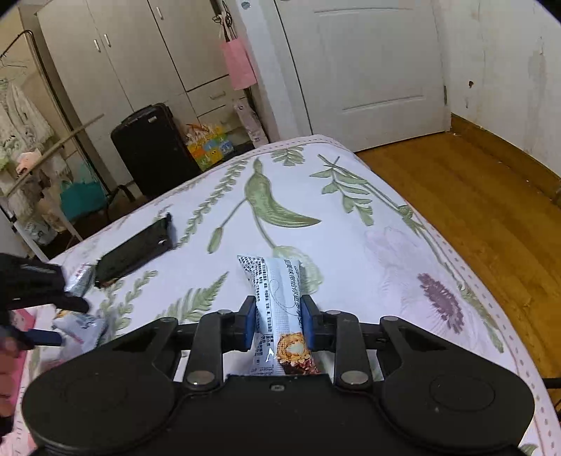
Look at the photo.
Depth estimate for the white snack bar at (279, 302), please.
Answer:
The white snack bar at (279, 302) sits about 135 millimetres away.
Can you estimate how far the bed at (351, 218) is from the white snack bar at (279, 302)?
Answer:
Roughly 118 millimetres.
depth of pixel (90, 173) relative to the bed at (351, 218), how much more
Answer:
Something like 1048 millimetres.
